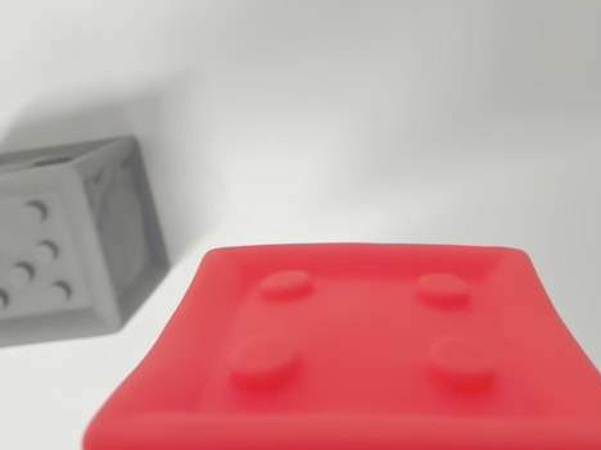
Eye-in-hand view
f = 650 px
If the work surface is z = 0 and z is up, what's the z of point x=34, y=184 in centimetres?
About 4.9 centimeters

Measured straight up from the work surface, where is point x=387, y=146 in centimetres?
About 0.0 centimeters

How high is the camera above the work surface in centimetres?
About 23.6 centimeters

